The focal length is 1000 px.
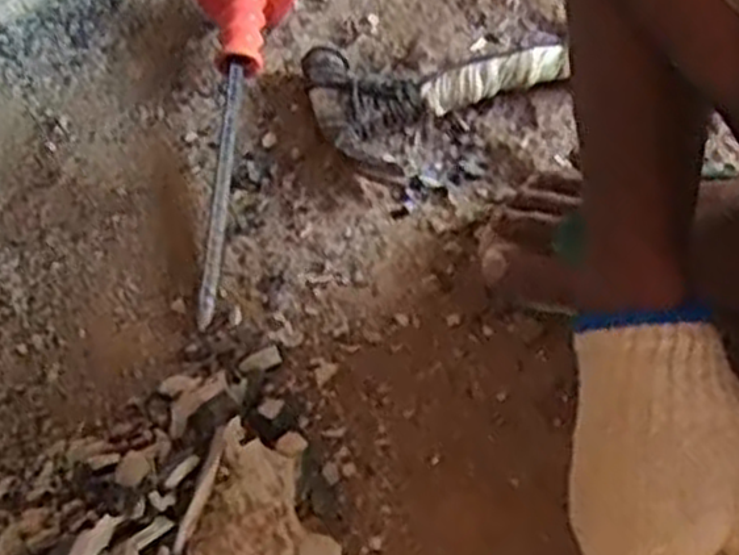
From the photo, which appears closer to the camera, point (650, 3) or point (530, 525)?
point (650, 3)

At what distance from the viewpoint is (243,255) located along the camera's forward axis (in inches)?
25.46

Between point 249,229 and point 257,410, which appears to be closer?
point 257,410

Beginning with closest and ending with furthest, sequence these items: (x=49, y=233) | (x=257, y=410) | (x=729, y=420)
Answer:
(x=729, y=420), (x=257, y=410), (x=49, y=233)

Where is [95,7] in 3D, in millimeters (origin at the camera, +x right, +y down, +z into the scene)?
(-198, -196, 703)

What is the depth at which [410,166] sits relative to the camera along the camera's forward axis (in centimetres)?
69.2

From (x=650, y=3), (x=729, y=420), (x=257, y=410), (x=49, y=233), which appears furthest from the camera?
(x=49, y=233)

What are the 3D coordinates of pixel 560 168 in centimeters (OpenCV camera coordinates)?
(12.1, -6.9, 64.6)

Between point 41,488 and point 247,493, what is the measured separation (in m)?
0.117

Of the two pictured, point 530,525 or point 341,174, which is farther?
point 341,174

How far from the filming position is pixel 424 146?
0.696 meters

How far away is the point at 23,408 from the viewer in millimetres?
591

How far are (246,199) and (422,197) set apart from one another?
119mm

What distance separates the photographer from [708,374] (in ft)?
1.349

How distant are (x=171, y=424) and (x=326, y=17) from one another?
0.329 meters

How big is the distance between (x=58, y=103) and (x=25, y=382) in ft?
0.679

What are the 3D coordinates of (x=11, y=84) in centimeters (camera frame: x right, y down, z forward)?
(-25.0, -13.5, 67.8)

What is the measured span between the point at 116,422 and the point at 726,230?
348 millimetres

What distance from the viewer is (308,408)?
1.944 feet

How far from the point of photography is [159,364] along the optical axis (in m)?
0.605

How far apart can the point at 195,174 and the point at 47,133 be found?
10.7cm

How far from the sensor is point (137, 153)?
67.8 cm

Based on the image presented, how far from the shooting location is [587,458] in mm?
445
